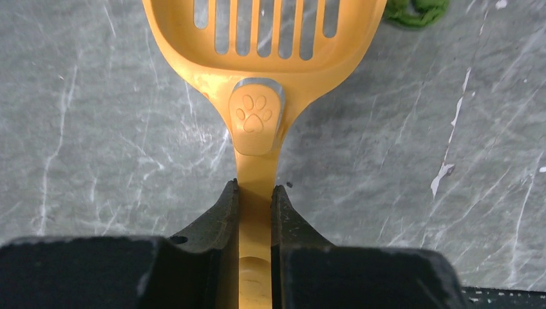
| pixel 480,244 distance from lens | 26.2 cm |
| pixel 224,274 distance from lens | 8.3 cm |
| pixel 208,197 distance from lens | 25.6 cm |
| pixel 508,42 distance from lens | 19.8 cm |
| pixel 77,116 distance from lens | 23.3 cm |
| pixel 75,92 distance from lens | 22.5 cm |
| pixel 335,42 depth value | 12.6 cm |
